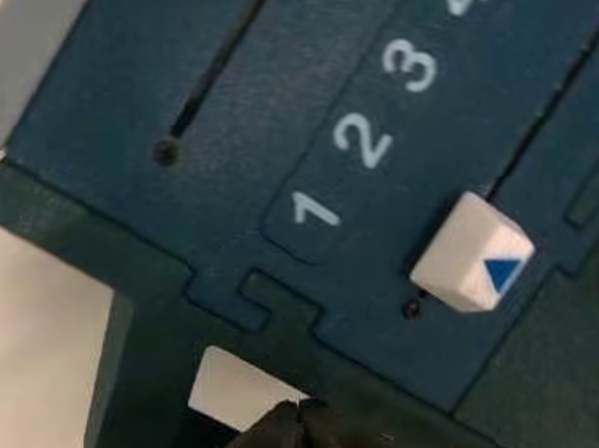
### To spot the bottom switch near the beginning of an edge-to-edge sweep of the photo, should the sweep begin at the left or right edge? Return JSON.
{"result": "right"}

### Which way should the bottom switch slide to get closer to the centre of the photo, left or right? Return JSON.
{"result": "left"}

